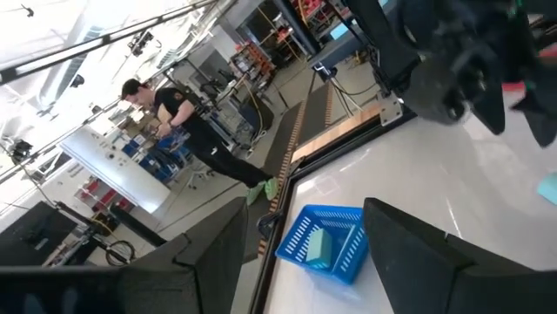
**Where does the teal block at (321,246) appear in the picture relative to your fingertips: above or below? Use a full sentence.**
The teal block at (321,246) appears below the fingertips in the picture.

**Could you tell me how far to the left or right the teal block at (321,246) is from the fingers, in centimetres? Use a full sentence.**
In the left-right direction, the teal block at (321,246) is displaced from the claw by 5.7 cm right.

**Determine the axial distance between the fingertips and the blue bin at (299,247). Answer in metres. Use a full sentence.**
Along the tool axis, the blue bin at (299,247) sits beyond the tool tip by 0.344 m.

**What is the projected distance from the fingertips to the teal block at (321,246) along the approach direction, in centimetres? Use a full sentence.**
Projected onto the approach axis, the distance from the fingertips to the teal block at (321,246) comes to 30.3 cm.

